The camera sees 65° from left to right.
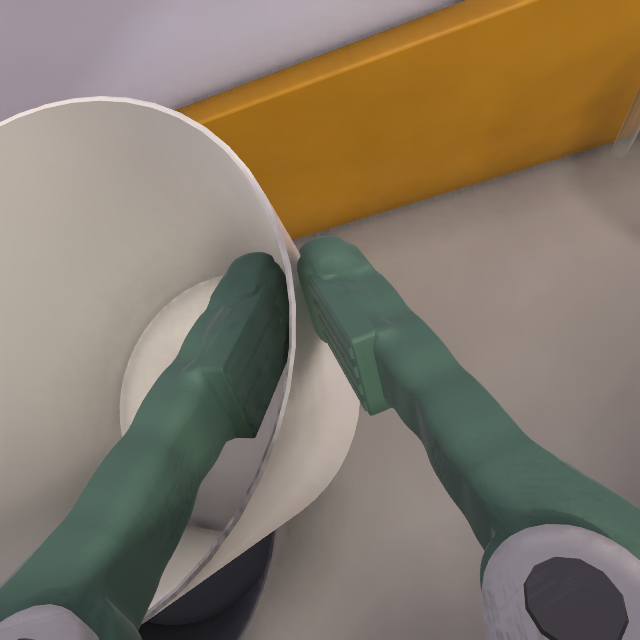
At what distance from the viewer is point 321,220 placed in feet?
1.31

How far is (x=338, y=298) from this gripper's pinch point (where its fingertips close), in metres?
0.03

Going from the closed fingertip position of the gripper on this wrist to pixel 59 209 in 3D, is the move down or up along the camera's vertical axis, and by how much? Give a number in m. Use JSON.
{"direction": "up", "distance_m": 0.034}

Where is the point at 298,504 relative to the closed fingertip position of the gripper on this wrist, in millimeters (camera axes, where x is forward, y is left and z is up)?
(41, 2, -73)

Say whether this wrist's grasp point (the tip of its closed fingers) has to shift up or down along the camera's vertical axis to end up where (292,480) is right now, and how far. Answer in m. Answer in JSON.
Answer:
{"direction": "down", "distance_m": 0.052}

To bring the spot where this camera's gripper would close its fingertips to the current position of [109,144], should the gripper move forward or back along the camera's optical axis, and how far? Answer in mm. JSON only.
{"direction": "forward", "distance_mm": 30}

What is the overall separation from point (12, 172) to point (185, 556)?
152 mm

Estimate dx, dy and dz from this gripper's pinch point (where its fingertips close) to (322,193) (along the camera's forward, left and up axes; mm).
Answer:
(225, -7, 83)

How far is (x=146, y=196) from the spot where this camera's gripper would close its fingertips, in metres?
0.10

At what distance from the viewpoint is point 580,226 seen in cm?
36.5

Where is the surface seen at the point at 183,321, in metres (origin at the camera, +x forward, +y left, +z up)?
(0.268, 0.073, -0.001)

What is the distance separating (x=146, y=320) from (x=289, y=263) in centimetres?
17.5

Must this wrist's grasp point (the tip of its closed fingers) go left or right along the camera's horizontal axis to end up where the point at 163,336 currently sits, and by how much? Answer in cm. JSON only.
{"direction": "left", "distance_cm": 7.8}

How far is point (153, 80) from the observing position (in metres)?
0.25

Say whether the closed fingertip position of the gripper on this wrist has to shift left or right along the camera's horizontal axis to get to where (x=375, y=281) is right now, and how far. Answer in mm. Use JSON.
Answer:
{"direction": "right", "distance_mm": 18}

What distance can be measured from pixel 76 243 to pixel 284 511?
137 mm

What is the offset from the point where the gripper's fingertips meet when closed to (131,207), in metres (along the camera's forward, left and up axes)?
(0.066, 0.070, 0.037)

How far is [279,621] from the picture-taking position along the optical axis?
35.6cm

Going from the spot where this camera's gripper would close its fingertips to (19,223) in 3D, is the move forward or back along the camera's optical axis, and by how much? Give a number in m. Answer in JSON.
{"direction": "forward", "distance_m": 0.050}

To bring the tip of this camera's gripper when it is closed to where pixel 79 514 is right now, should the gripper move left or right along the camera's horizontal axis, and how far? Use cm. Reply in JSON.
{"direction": "left", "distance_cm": 3.2}
